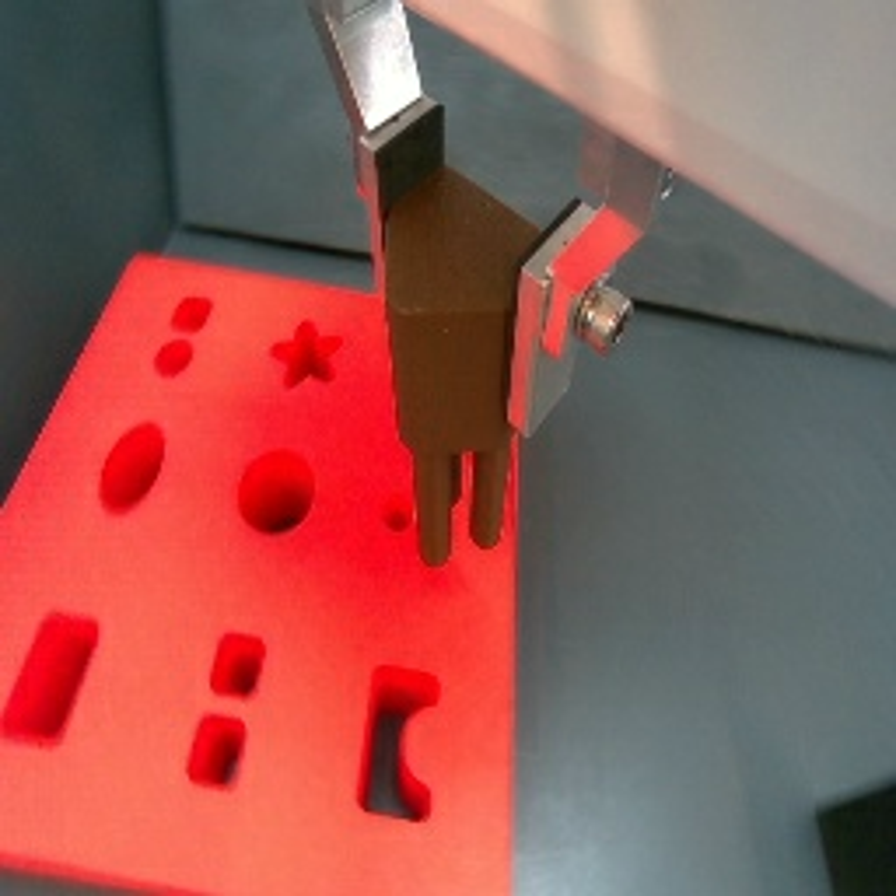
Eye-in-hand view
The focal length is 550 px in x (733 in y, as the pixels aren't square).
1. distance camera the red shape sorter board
9.1 inches
